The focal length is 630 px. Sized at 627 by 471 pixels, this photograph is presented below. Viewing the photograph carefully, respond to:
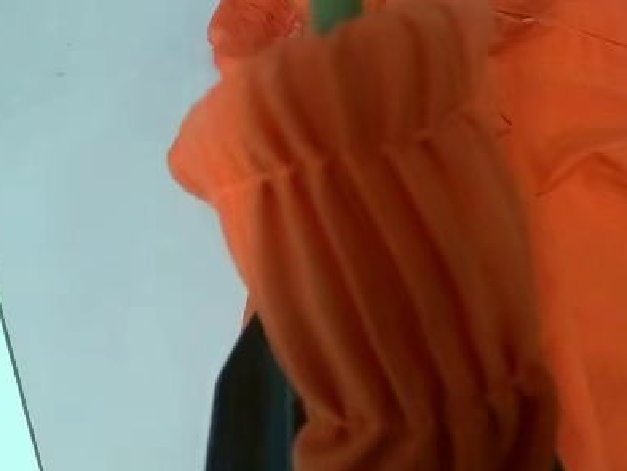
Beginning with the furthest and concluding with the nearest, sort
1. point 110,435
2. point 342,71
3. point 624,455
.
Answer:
point 110,435, point 624,455, point 342,71

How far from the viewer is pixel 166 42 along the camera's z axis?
28.7 cm

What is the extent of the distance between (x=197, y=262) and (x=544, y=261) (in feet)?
0.463

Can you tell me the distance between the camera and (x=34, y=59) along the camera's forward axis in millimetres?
319

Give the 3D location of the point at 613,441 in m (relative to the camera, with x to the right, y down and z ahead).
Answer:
(0.080, 0.055, 0.173)

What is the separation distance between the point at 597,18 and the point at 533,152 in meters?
0.045

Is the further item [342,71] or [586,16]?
[586,16]

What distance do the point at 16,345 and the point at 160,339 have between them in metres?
0.081

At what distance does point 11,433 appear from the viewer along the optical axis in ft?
0.924

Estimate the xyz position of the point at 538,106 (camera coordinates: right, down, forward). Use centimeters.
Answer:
(6.5, -3.8, 18.6)

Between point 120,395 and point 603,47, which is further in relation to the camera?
point 120,395

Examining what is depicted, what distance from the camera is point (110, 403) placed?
26.6 cm

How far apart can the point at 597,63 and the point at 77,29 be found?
246mm

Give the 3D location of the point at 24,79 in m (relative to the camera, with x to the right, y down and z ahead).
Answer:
(-0.152, -0.082, 0.319)

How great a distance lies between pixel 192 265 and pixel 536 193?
0.143 meters

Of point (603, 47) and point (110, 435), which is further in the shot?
point (110, 435)

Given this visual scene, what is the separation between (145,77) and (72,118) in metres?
0.045

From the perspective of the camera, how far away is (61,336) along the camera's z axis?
0.281 metres

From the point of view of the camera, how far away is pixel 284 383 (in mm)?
71

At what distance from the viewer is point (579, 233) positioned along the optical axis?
17.9 cm

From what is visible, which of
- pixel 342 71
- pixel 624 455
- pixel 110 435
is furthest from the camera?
pixel 110 435

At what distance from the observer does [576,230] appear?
0.179 m

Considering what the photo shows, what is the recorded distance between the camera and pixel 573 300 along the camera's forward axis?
17.7cm
